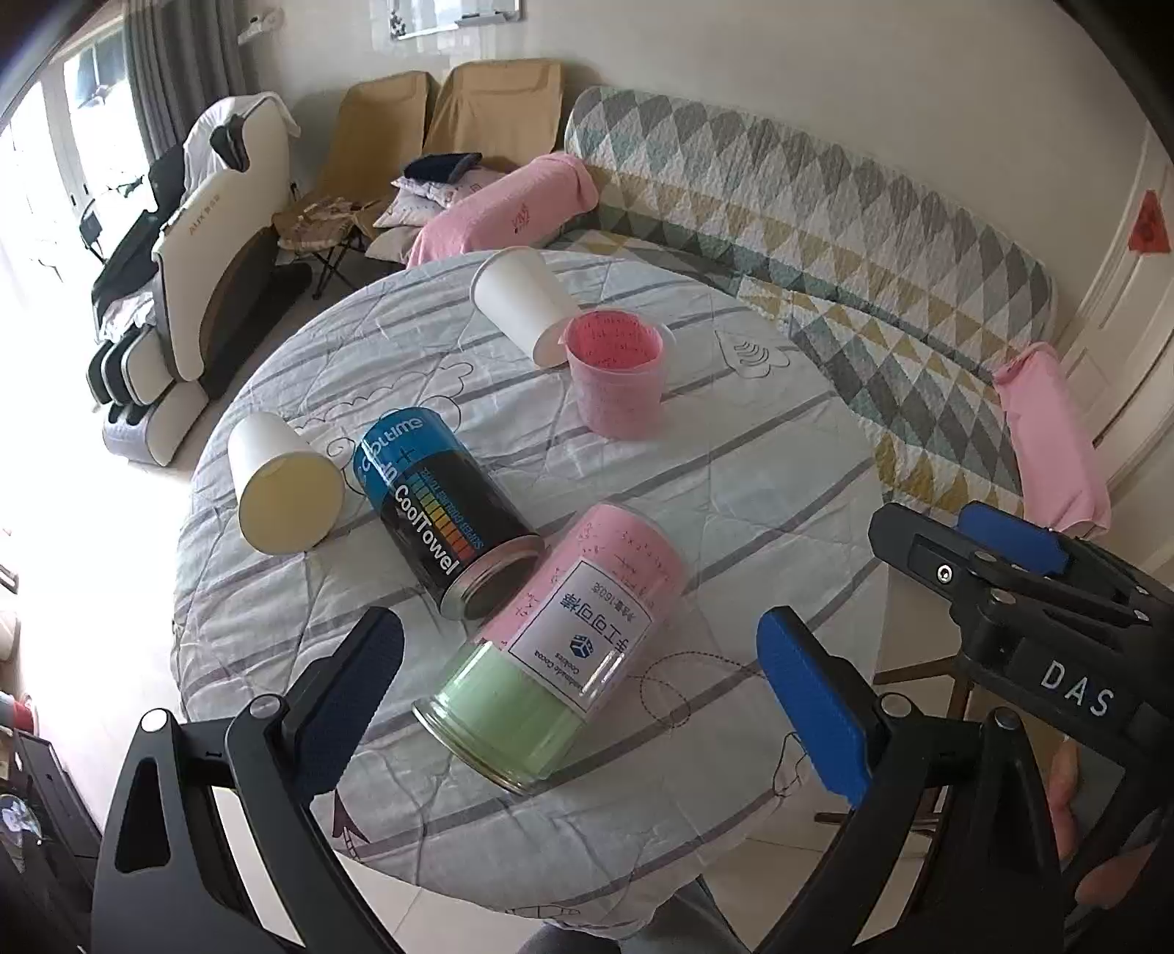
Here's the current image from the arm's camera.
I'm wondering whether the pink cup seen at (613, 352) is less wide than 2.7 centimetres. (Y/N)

N.

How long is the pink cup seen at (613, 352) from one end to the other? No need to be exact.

9 centimetres.

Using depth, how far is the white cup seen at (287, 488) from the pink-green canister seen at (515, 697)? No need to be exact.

18 centimetres.

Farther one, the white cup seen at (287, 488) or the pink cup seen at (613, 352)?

The pink cup.

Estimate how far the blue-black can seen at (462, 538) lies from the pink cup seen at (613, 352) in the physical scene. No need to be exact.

18 centimetres.

